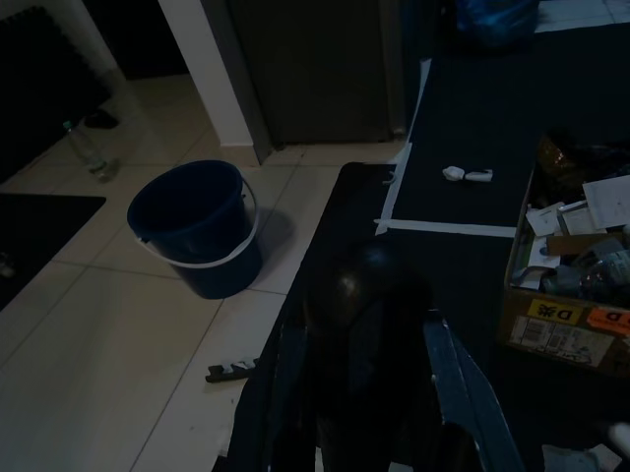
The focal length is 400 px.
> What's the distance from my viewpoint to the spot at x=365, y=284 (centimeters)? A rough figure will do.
7 centimeters
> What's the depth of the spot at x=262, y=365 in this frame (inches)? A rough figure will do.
3 inches
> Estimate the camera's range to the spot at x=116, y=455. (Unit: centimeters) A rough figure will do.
74 centimeters
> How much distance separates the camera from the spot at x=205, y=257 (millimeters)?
834 millimeters
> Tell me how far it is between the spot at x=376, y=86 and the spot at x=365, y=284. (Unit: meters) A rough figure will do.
1.13 meters
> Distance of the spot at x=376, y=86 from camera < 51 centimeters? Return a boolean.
false
